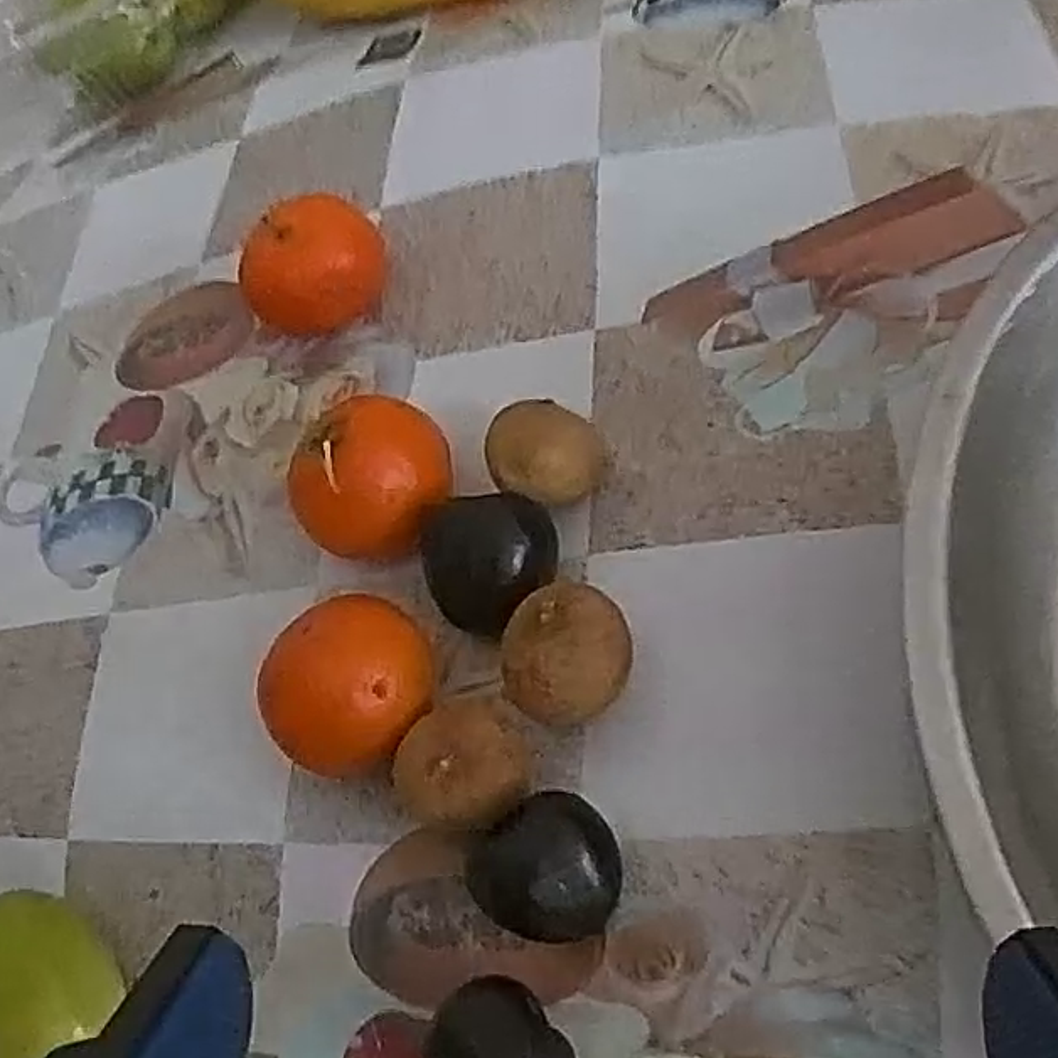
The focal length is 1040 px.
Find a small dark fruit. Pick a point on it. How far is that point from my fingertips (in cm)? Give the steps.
Where the fingertips would meet: pixel (616, 945), depth ~ 12.9 cm
Small dark fruit: pixel (487, 546), depth ~ 19.9 cm
Ahead = object depth - fingertip depth = 19.9 - 12.9 = 7.0 cm
Right of the fingertips ~ -2.4 cm
Down from the fingertips ~ -5.9 cm
Distance = sqrt(ahead**2 + right**2 + down**2) = sqrt(7.0**2 + (-2.4)**2 + (-5.9)**2) = 9.5 cm
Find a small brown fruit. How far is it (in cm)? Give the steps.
Position in the image: (571, 637)
Opposite edges: (534, 718), (598, 590)
Apparent span = sqrt((598 - 534)**2 + (718 - 590)**2) = 143 px
Physical span ~ 2.6 cm
Distance from the camera = focal length * physical span / apparent span = 1040 * 2.6 / 143 = 18.9 cm
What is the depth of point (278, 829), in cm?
21.1
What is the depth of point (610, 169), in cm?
25.5
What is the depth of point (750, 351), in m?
0.22
